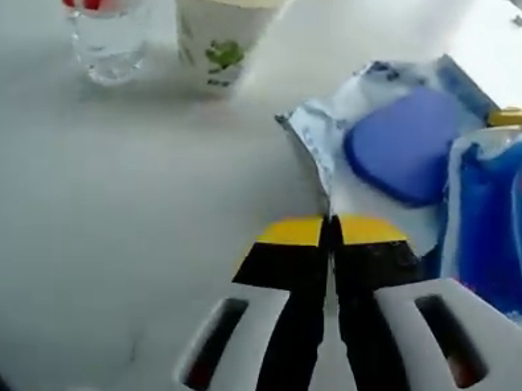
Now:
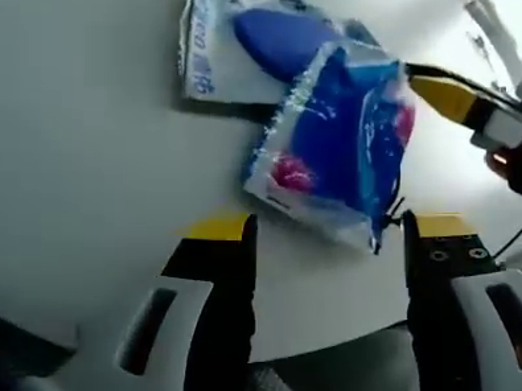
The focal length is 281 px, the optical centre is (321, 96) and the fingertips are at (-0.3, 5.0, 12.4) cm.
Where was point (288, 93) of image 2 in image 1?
[443, 222]
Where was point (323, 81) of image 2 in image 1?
[465, 184]
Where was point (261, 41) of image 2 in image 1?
[387, 170]
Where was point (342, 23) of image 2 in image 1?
[435, 71]
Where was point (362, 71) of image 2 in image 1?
[501, 159]
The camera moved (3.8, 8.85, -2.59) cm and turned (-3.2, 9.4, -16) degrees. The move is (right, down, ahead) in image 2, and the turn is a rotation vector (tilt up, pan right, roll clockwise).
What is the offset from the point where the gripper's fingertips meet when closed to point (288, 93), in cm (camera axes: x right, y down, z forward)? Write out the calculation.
In image 1: (443, 222)
Lens distortion: too large to triangulate
Depth: about 19.2 cm
Right of the camera = (x - centre x) * depth / focal length = (288 - 321) * 19.2 / 281 = -2.3 cm
Down from the camera = (y - centre y) * depth / focal length = (93 - 96) * 19.2 / 281 = -0.2 cm
Offset = (right, down, depth) - fingertips = (-2.3, -0.2, 19.2) - (-0.3, 5.0, 12.4) = (-2.0, -5.2, 6.8) cm
Is that point where the fingertips would close? no
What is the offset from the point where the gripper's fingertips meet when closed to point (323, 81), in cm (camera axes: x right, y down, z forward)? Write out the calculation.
In image 1: (465, 184)
Lens distortion: too large to triangulate
Depth: about 19.6 cm
Right of the camera = (x - centre x) * depth / focal length = (323 - 321) * 19.6 / 281 = 0.1 cm
Down from the camera = (y - centre y) * depth / focal length = (81 - 96) * 19.6 / 281 = -1.0 cm
Offset = (right, down, depth) - fingertips = (0.1, -1.0, 19.6) - (-0.3, 5.0, 12.4) = (0.4, -6.0, 7.2) cm
Is that point where the fingertips would close? no
